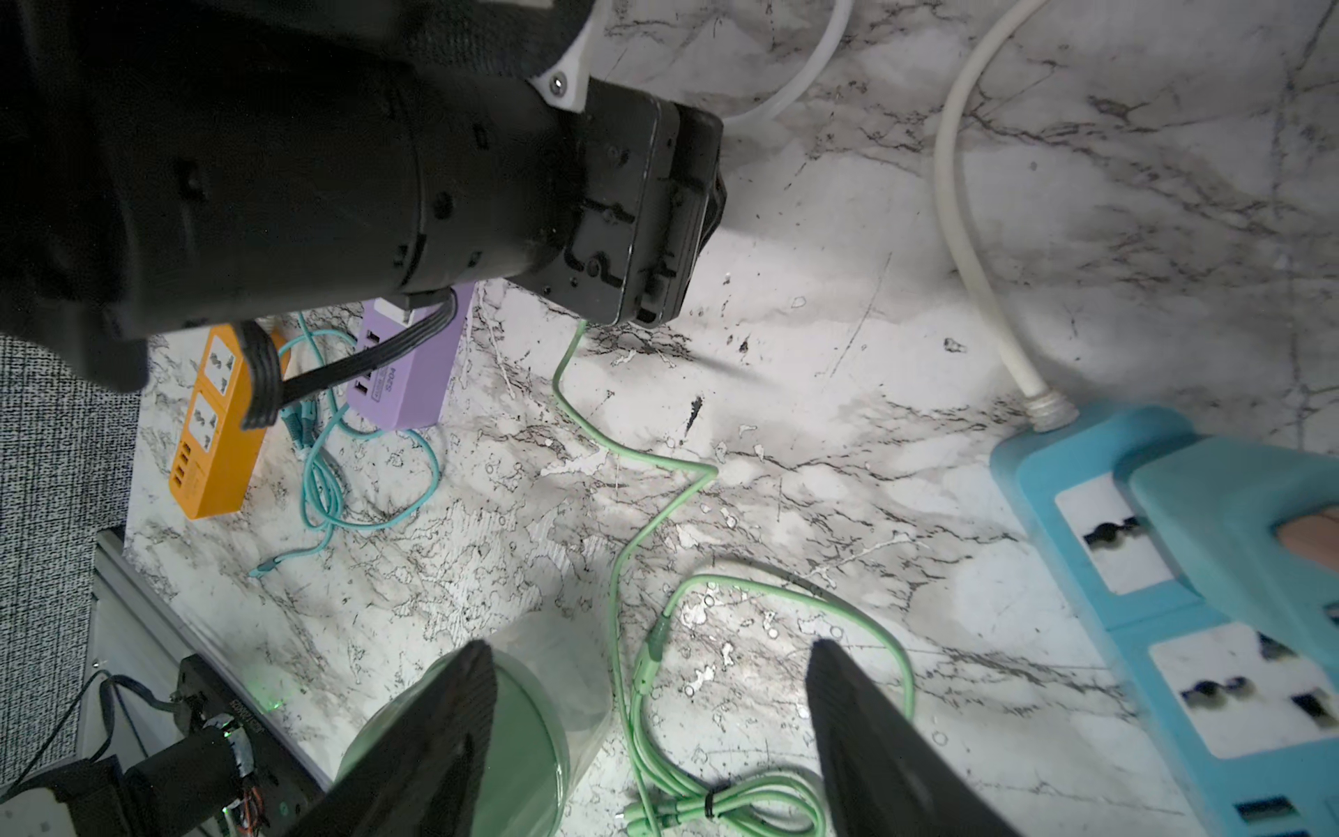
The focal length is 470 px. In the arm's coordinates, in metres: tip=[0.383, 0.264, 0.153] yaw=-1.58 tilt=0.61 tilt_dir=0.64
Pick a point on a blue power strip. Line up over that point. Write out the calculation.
Blue power strip: pixel (1159, 581)
Going straight down, the gripper lands at: (768, 524)
Error right in the picture ≈ 0.126 m
Error up in the picture ≈ 0.001 m
Picture right, in the arm's axes = (cos(yaw), sin(yaw)) = (cos(-1.58), sin(-1.58)) = (-0.009, -1.000)
Picture up, in the arm's axes = (-sin(yaw), cos(yaw)) = (1.000, -0.009)
Move = error right * picture right + error up * picture up = 0.126 * (-0.009, -1.000) + 0.001 * (1.000, -0.009) = (0.000, -0.126) m
New position = tip + move = (0.383, 0.264) + (0.000, -0.126) = (0.383, 0.138) m
Distance to move = sqrt(0.000^2 + (-0.126)^2) = 0.126 m
Lined up to begin with (within 0.02 m)? 0.126 >= 0.02, so no
